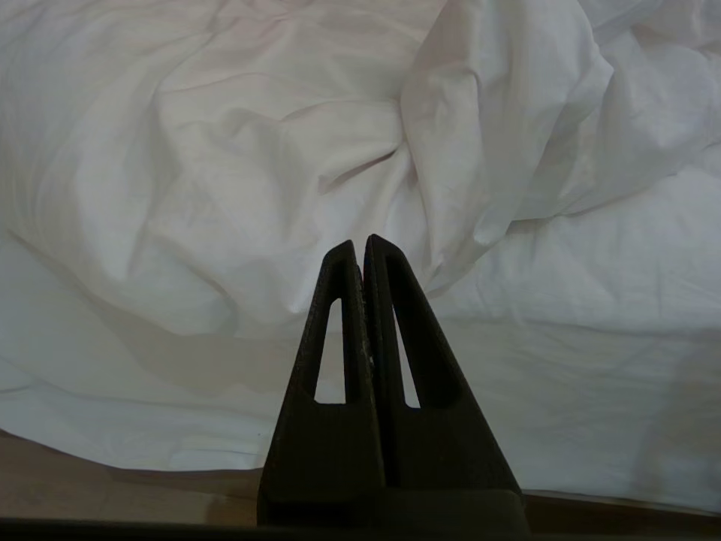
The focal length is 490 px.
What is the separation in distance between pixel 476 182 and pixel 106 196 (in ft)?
0.76

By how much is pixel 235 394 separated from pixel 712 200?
477 millimetres

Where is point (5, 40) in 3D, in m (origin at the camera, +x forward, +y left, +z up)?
(0.346, 0.266, 0.173)

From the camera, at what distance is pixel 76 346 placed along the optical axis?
18.59 inches

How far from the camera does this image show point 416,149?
0.31m

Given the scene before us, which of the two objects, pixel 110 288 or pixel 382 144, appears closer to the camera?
pixel 110 288

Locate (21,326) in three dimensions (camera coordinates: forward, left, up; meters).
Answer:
(0.461, 0.340, -0.056)

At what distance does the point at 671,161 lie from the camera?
1.399ft

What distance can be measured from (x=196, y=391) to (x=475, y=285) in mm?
304

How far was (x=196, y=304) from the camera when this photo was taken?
282mm

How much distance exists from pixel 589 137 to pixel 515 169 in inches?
3.76

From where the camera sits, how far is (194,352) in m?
0.46

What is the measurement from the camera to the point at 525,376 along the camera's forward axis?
0.44 meters

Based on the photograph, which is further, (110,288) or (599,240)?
(599,240)

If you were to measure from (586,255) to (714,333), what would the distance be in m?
0.11

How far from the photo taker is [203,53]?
1.269ft

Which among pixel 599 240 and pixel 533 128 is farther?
pixel 599 240

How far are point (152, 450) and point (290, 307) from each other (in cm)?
35.1

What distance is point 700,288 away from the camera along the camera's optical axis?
0.41 meters

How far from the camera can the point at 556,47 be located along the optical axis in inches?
12.80

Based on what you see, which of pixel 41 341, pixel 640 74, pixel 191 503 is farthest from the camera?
pixel 191 503

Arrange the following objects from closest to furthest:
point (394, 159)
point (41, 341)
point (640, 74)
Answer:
1. point (394, 159)
2. point (640, 74)
3. point (41, 341)

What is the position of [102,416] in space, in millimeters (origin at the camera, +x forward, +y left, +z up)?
(525, 290, -165)
